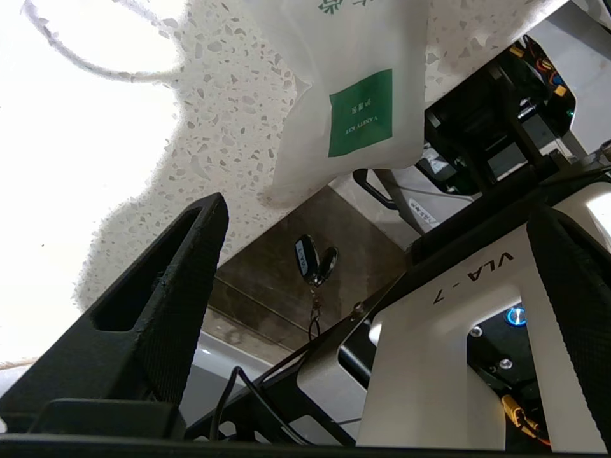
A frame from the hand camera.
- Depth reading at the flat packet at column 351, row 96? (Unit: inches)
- I'd say 5.8 inches.
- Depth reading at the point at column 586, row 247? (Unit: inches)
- I'd say 3.7 inches.
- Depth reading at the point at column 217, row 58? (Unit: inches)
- I'd say 6.4 inches.
